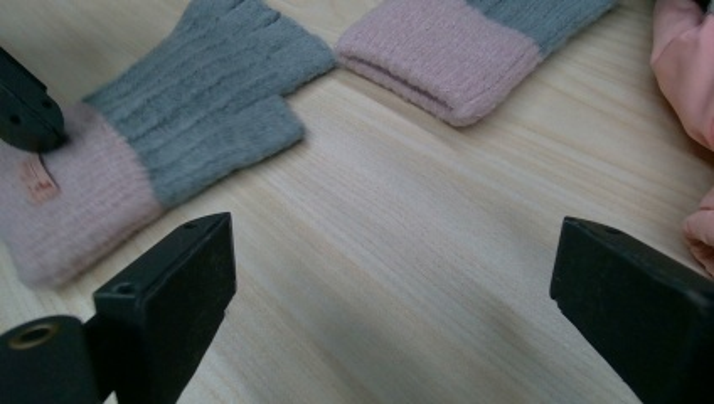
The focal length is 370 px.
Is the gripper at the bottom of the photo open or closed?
The gripper is open, with a wide gap between its jaws.

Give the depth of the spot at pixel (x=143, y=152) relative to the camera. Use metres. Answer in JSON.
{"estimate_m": 0.161}

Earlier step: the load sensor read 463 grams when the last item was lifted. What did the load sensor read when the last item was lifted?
463 grams

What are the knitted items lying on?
a light wooden surface

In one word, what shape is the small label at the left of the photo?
rectangular

